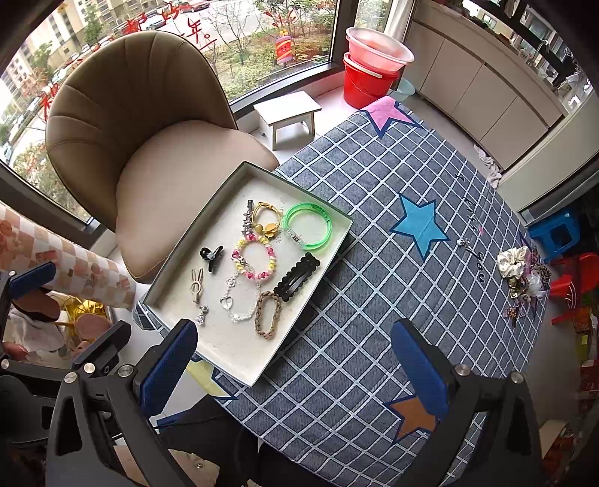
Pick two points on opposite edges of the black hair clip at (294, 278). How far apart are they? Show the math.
Actual size: about 8.0 cm
Edges: (279, 296), (314, 257)
Size in pixels = sqrt((314 - 279)^2 + (296 - 257)^2) = 52 px
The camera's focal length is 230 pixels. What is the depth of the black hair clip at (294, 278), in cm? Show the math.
Depth = focal length * actual size / size in pixels = 230 * 8.0 / 52 = 35.4 cm
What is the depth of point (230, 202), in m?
0.383
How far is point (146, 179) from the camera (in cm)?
54.3
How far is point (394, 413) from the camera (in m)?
0.296
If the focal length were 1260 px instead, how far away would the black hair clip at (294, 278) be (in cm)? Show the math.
Depth = focal length * actual size / size in pixels = 1260 * 8.0 / 52 = 193.8 cm
